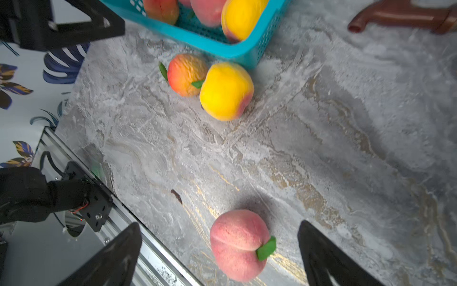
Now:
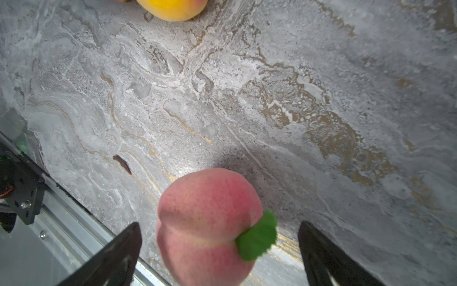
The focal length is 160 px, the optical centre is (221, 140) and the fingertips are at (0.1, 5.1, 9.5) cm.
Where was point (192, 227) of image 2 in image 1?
[236, 241]
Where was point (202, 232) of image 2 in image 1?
[241, 244]
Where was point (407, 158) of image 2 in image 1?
[349, 216]
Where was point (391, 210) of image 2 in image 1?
[341, 245]
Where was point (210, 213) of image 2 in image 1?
[245, 235]
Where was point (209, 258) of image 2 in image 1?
[244, 257]
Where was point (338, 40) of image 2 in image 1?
[314, 145]
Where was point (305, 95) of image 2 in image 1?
[296, 172]
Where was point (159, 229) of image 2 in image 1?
[214, 241]
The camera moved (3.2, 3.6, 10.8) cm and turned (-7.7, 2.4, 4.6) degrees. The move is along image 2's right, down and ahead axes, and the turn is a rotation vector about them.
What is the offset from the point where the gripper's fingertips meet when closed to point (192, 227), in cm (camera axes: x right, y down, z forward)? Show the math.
Match in image 1: (236, 241)
Lens distortion: small
Without the rotation = (236, 241) rotated by (7.7, -2.4, -4.6) degrees = (235, 212)
Shift in x = 235 − 192 = 43 px
Pixels from centre = 235 − 221 = 14 px
Depth = (focal length × move right − pixels from centre × move ahead) ÷ shift = (160 × 3.2 − 14 × 10.8) ÷ 43 = (512 − 151.2) ÷ 43 = 360.8 ÷ 43 = 8.4 cm
Right of the camera ≈ -1.5 cm
Down from the camera ≈ 4.3 cm
Offset = (right, down, depth) − fingertips = (-1.5, 4.3, 8.4) − (0.1, 5.1, 9.5) = (-1.6, -0.8, -1.1) cm
Between the fingers? maybe
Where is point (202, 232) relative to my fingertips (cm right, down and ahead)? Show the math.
Match in image 1: (241, 244)
Lens distortion: small
Without the rotation = (241, 244) rotated by (7.7, -2.4, -4.6) degrees = (240, 214)
Shift in x = 240 − 202 = 38 px
Pixels from centre = 240 − 221 = 19 px
Depth = (focal length × move right − pixels from centre × move ahead) ÷ shift = (160 × 3.2 − 19 × 10.8) ÷ 38 = (512 − 205.2) ÷ 38 = 306.8 ÷ 38 = 8.1 cm
Right of the camera ≈ -0.9 cm
Down from the camera ≈ 4.4 cm
Offset = (right, down, depth) − fingertips = (-0.9, 4.4, 8.1) − (0.1, 5.1, 9.5) = (-1.0, -0.7, -1.4) cm
Between the fingers? maybe
